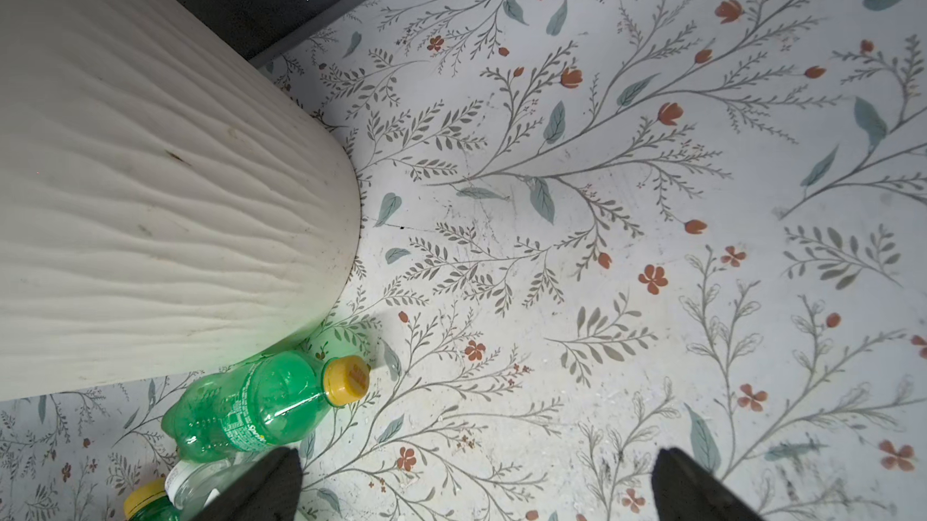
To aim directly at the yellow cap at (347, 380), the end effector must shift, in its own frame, down.
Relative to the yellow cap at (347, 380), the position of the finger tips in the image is lower.
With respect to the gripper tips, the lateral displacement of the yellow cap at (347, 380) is 0.09 m to the left.
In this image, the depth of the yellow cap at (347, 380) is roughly 0.25 m.
